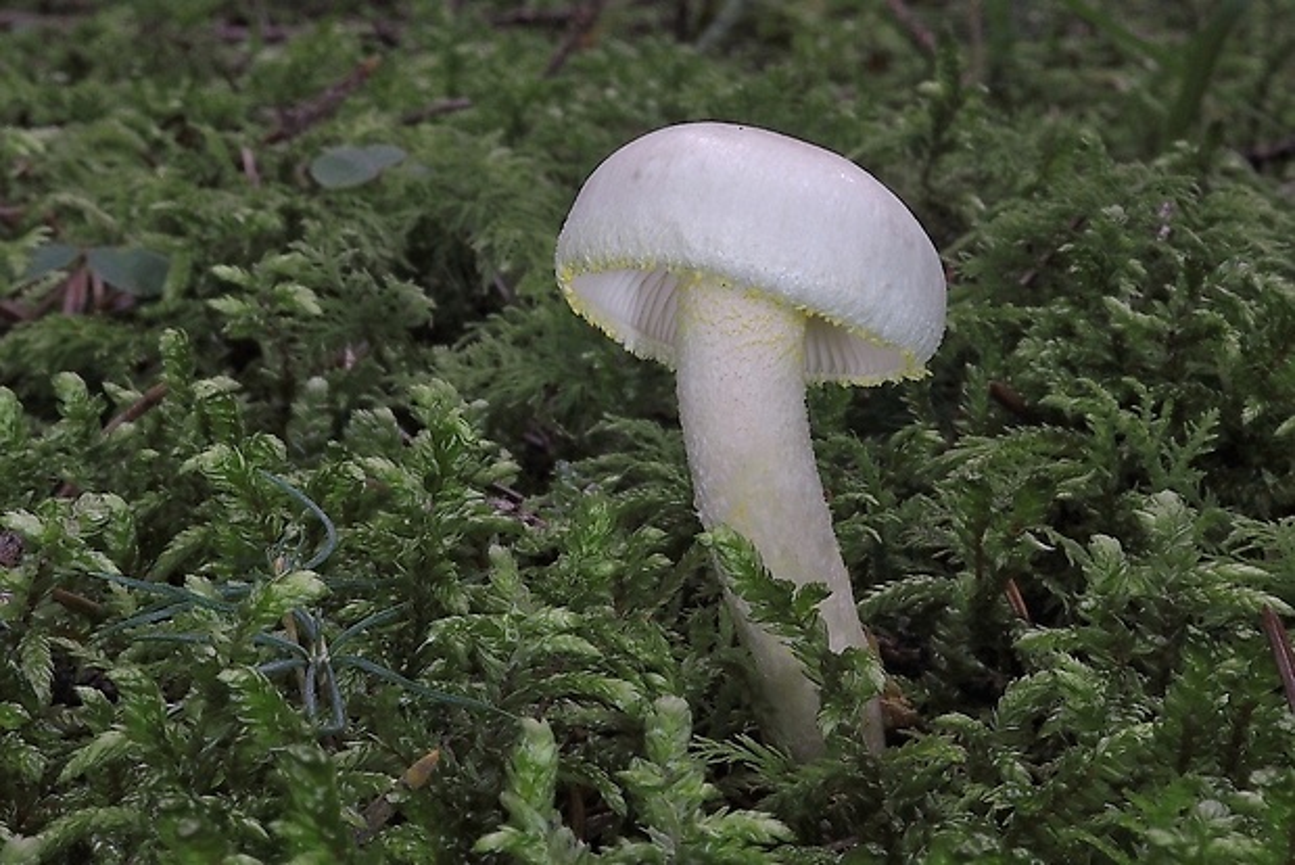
Seen from the camera, the thin stick located at (320, 103) lies at a depth of 33 centimetres.
Relative to the camera, the mushroom sits at a depth of 21 centimetres.
The difference in camera distance, the small green leaf located at (354, 166) minus the mushroom stem located at (763, 481), is 9 centimetres.
The estimated depth of pixel (40, 569) from the camera is 21 centimetres.
The estimated distance from the thin stick located at (320, 103) to the mushroom located at (757, 337) is 15 centimetres.
From the lens, pixel (709, 168) is about 19 centimetres away.
